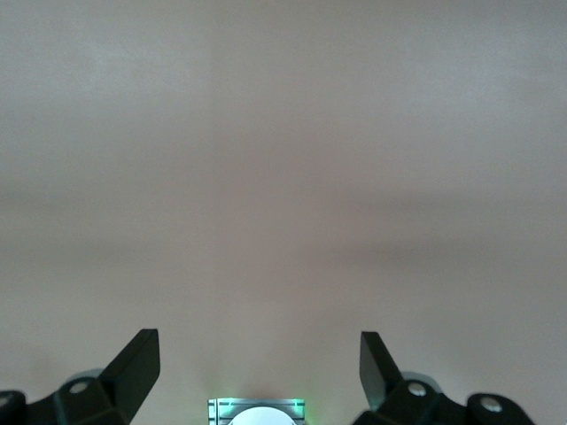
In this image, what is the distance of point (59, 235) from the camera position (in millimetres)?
577

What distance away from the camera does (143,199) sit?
566 mm

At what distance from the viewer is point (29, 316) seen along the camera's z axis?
617mm

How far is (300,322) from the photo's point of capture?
64.3 centimetres

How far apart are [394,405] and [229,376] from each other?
64.9 centimetres

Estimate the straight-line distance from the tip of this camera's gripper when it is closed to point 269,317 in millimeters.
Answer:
493

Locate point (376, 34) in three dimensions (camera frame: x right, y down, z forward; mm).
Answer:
(136, -270, 511)

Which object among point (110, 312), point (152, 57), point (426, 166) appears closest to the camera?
point (152, 57)

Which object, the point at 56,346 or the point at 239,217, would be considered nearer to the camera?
the point at 239,217

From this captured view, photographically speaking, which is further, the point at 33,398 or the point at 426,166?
the point at 33,398

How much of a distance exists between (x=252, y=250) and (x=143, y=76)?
323 millimetres

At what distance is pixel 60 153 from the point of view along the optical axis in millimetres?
540

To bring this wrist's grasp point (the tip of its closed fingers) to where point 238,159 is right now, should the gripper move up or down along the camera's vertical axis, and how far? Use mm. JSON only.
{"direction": "up", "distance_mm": 147}

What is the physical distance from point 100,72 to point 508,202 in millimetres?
700

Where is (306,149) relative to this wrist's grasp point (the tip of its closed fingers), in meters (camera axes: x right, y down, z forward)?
(0.044, -0.164, 0.390)

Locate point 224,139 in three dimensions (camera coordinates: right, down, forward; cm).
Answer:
(-9.7, -11.8, 54.3)

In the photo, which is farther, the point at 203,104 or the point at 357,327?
the point at 357,327

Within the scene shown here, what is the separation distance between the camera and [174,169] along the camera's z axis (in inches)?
21.80

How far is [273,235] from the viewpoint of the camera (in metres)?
0.593

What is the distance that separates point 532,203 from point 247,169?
1.640 ft

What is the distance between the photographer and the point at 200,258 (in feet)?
1.967

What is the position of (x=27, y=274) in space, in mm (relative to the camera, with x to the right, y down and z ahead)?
(-453, 105, 594)

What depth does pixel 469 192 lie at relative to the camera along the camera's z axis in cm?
58.6

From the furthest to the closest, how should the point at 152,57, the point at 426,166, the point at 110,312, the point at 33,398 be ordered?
the point at 33,398
the point at 110,312
the point at 426,166
the point at 152,57

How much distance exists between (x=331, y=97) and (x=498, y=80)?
266 millimetres

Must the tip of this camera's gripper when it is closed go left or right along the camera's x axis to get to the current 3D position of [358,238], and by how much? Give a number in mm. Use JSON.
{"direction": "right", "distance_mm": 138}

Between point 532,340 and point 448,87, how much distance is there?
20.75 inches
